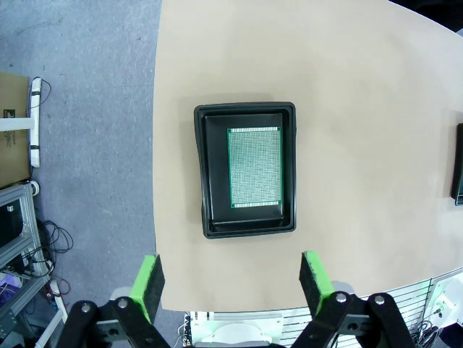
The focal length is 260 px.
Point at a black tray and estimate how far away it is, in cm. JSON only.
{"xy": [224, 220], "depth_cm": 40.0}
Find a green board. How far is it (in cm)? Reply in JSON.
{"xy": [255, 148], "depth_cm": 38.1}
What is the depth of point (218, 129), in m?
0.371
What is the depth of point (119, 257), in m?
1.333
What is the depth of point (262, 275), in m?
0.428
